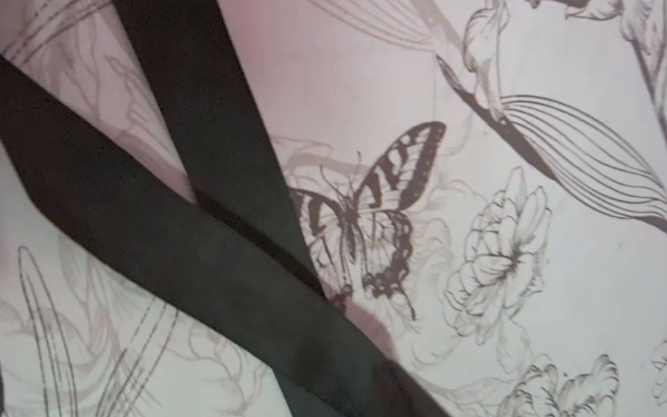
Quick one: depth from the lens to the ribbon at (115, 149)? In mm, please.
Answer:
111 mm
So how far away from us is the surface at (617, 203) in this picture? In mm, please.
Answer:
276 mm
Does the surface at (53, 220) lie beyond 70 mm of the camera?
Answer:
yes
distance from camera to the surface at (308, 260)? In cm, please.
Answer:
16.1 cm
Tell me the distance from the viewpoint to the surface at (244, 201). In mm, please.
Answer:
139 mm
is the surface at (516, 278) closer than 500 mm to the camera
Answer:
yes
